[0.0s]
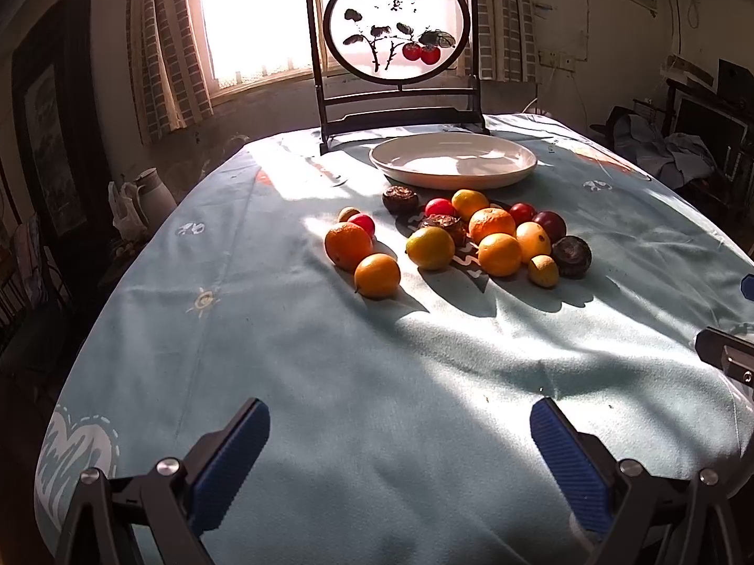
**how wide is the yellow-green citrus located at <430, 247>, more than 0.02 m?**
yes

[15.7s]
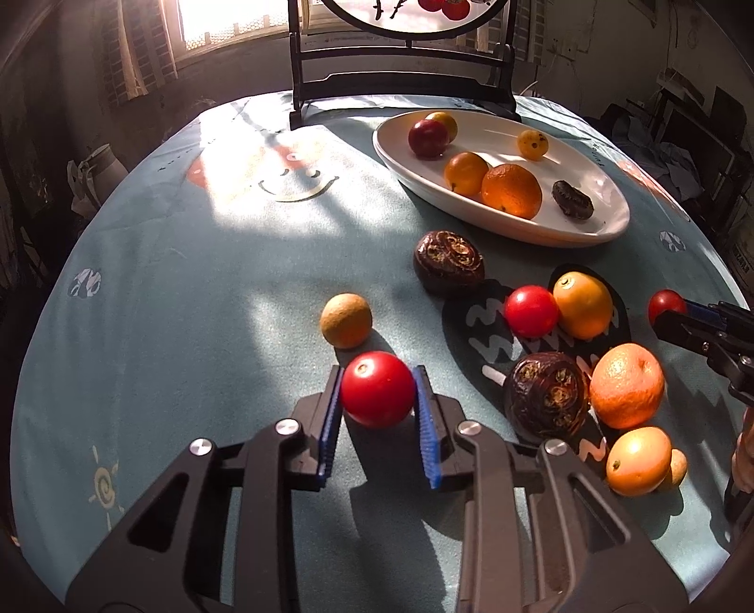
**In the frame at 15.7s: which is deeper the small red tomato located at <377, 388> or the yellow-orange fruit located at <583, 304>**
The yellow-orange fruit is farther.

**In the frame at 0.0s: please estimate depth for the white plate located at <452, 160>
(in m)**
Depth: 0.489 m.

